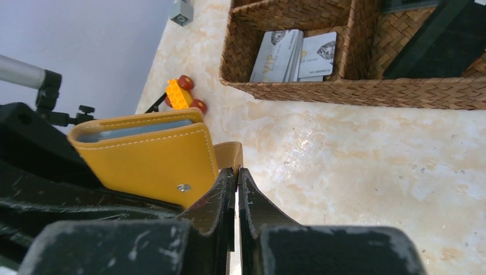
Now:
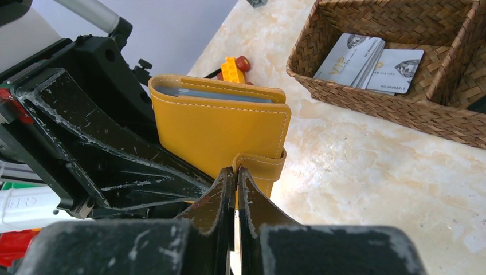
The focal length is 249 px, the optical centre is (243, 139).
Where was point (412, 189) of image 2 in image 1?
[361, 159]
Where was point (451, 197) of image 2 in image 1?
[392, 156]
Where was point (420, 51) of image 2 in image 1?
[334, 33]
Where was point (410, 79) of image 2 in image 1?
[332, 60]
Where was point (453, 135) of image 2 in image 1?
[377, 102]
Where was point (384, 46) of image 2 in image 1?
[303, 36]
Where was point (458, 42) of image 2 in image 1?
[352, 22]
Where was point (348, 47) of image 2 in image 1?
[273, 44]
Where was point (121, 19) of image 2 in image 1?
[47, 71]
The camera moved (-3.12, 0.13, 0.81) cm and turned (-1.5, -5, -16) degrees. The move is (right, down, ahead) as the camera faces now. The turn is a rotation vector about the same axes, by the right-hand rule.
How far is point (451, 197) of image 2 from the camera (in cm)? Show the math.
Same point in image 1: (392, 156)
Lens distortion: small
Corrected for the turn = (392, 156) rotated by (1.5, 5, 16) degrees = (412, 196)
Shift in x = 412 - 451 = -39 px
Pixels from centre = 412 - 243 = 169 px
Depth = (focal length * move right - pixels from centre * move ahead) / shift = (249 * (-3.12) - 169 * 0.81) / (-39) = (-776.88 - 136.89) / (-39) = -913.77 / (-39) = 23.4 cm
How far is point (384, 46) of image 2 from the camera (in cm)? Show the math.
Same point in image 1: (303, 36)
Lens distortion: small
Corrected for the turn = (303, 36) rotated by (1.5, 5, 16) degrees = (355, 50)
Shift in x = 355 - 384 = -29 px
Pixels from centre = 355 - 243 = 112 px
Depth = (focal length * move right - pixels from centre * move ahead) / shift = (249 * (-3.12) - 112 * 0.81) / (-29) = (-776.88 - 90.72) / (-29) = -867.6 / (-29) = 29.9 cm
